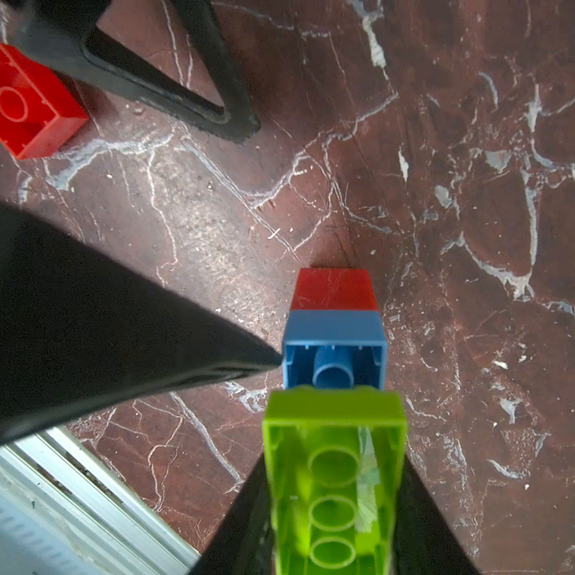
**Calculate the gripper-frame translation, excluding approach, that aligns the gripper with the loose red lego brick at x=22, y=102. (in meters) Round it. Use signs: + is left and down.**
[0.14, -0.09]

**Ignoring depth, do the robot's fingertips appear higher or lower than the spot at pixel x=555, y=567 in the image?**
higher

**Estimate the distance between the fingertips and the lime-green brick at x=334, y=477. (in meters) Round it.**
0.02

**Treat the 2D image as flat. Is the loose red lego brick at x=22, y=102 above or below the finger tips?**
above

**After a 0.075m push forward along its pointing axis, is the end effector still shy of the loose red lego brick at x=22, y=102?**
yes

